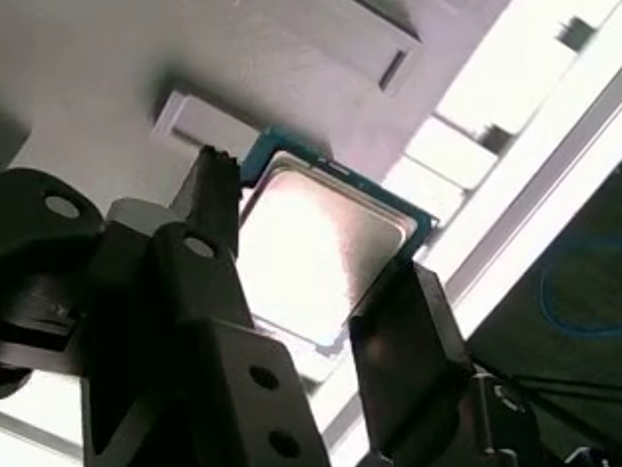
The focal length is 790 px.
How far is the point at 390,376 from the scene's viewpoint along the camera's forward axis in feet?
0.469

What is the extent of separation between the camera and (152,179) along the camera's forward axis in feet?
0.860

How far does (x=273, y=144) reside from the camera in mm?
143

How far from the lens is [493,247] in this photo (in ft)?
0.952

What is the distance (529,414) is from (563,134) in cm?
16.8

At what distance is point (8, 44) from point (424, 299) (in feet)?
0.530

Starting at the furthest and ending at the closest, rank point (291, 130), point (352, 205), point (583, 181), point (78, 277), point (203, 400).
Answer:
point (583, 181)
point (291, 130)
point (352, 205)
point (78, 277)
point (203, 400)

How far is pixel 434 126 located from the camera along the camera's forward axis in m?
0.267

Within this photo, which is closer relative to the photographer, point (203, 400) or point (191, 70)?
point (203, 400)

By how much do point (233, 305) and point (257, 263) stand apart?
1.86 inches

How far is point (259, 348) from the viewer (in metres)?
0.094

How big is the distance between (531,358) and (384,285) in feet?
4.266

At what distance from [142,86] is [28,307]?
0.507 ft

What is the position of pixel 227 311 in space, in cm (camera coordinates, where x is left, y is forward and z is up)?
(1.1, 10.1, -1.0)

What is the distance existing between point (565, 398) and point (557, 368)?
0.199ft

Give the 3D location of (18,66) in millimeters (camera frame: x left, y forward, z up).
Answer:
(90, 242, 52)

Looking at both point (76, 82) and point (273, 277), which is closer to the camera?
point (273, 277)

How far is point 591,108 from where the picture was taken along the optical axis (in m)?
0.268

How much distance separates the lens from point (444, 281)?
29.5 centimetres

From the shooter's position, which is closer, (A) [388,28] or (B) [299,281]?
(B) [299,281]

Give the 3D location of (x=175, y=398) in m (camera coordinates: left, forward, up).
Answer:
(0.015, 0.088, -0.019)

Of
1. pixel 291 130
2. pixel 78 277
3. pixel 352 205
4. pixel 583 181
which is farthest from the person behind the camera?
pixel 583 181

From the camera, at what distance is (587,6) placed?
25.2cm
